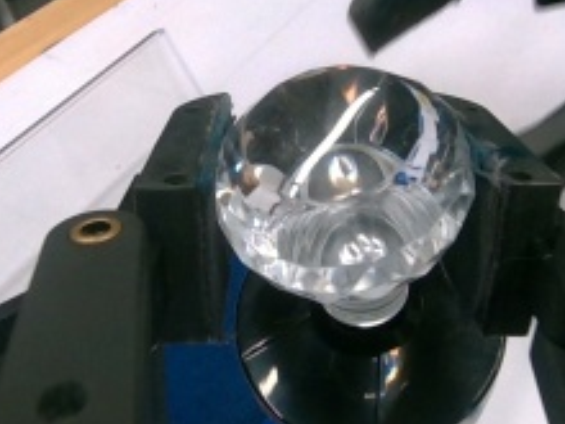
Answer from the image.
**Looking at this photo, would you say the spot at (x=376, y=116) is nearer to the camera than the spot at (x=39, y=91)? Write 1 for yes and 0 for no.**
1

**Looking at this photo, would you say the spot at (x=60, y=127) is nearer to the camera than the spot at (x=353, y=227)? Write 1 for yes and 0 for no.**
0

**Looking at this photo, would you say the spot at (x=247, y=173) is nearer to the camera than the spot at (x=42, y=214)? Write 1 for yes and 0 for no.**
1

